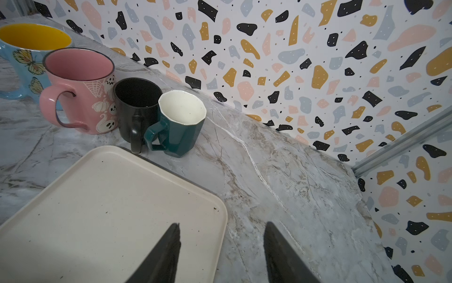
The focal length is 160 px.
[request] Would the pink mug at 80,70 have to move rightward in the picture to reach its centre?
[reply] yes
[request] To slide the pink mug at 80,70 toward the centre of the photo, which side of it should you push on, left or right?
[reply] left
